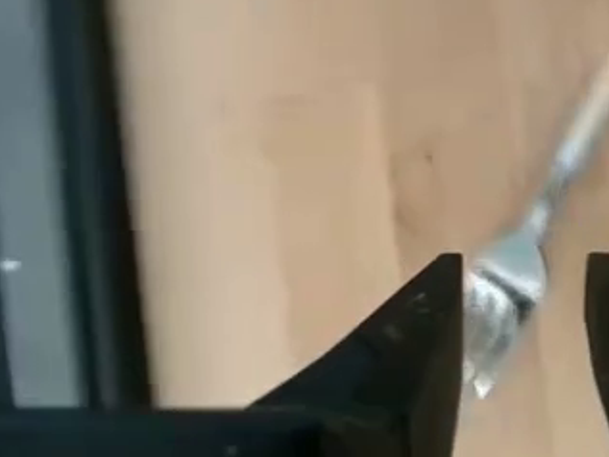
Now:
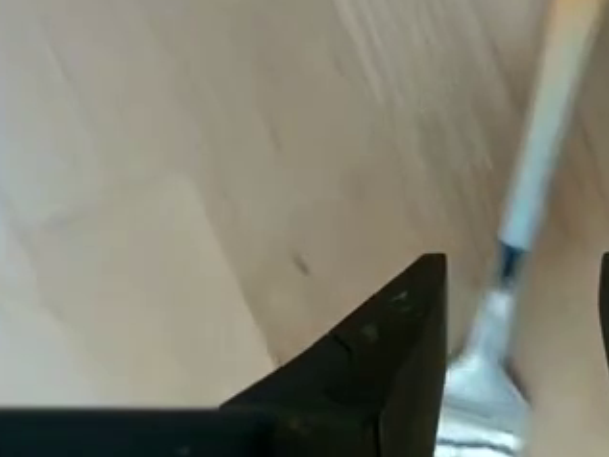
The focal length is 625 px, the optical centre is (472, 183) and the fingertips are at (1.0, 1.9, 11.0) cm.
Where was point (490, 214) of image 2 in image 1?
[554, 150]
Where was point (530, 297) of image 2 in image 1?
[565, 210]
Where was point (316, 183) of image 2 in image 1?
[453, 108]
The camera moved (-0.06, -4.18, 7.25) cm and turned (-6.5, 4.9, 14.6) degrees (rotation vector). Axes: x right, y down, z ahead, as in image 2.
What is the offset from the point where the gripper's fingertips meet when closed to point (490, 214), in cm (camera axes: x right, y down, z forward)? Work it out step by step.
Same point in image 1: (554, 150)
Lens distortion: small
Without the rotation = (554, 150) rotated by (6.5, -4.9, -14.6) degrees = (481, 66)
Shift in y = 66 - 214 = -148 px
Pixels from centre = 66 - 183 = -117 px
Depth = (focal length × move down - pixels from centre × move ahead) / shift = (625 × (-4.18) - (-117) × 7.25) / (-148) = (-2612.5 - (-848.25)) / (-148) = -1764.25 / (-148) = 11.9 cm
Right of the camera = (x - centre x) × depth / focal length = (490 - 472) × 11.9 / 625 = 0.3 cm
Down from the camera = (y - centre y) × depth / focal length = (214 - 183) × 11.9 / 625 = 0.6 cm
Offset = (right, down, depth) - fingertips = (0.3, 0.6, 11.9) - (1.0, 1.9, 11.0) = (-0.7, -1.3, 0.9) cm
Would closing now pinch that exact spot? maybe
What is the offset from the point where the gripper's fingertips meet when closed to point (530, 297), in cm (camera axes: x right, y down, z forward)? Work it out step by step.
Same point in image 1: (565, 210)
Lens distortion: small
Without the rotation = (565, 210) rotated by (6.5, -4.9, -14.6) degrees = (506, 122)
Shift in y = 122 - 297 = -175 px
Pixels from centre = 122 - 183 = -61 px
Depth = (focal length × move down - pixels from centre × move ahead) / shift = (625 × (-4.18) - (-61) × 7.25) / (-175) = (-2612.5 - (-442.25)) / (-175) = -2170.25 / (-175) = 12.4 cm
Right of the camera = (x - centre x) × depth / focal length = (530 - 472) × 12.4 / 625 = 1.2 cm
Down from the camera = (y - centre y) × depth / focal length = (297 - 183) × 12.4 / 625 = 2.3 cm
Offset = (right, down, depth) - fingertips = (1.2, 2.3, 12.4) - (1.0, 1.9, 11.0) = (0.2, 0.4, 1.4) cm
Would closing now pinch that exact spot? maybe
